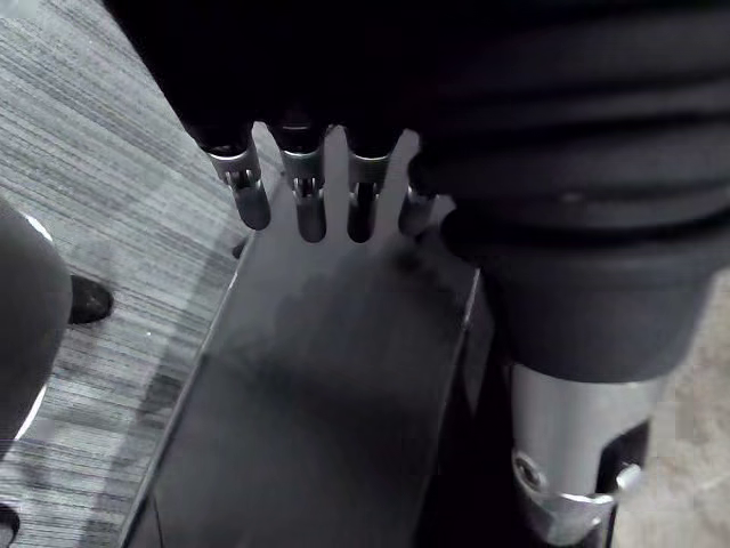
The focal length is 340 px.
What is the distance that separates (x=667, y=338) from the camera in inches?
2.65

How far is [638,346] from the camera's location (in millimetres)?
67

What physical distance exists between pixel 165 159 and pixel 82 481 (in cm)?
51.7

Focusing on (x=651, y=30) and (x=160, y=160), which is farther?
(x=160, y=160)

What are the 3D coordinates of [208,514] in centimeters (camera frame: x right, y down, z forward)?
(-11.8, 16.1, 24.2)

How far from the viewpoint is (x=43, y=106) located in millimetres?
493

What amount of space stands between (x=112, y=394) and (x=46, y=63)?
50.4cm

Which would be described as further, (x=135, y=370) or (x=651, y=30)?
(x=135, y=370)

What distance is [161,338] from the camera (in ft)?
1.893

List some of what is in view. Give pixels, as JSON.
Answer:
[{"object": "dark cabinet panel", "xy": [332, 400]}]

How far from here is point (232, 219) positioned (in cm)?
65.3

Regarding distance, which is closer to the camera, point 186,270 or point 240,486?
point 240,486

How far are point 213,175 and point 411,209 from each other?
1.978 feet

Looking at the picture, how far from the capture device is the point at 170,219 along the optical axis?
1.934 feet

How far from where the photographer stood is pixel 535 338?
0.243 ft

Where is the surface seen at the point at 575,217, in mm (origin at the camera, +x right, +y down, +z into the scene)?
(33, -11, 57)

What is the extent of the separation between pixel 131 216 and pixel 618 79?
670 mm

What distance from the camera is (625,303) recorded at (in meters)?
0.063
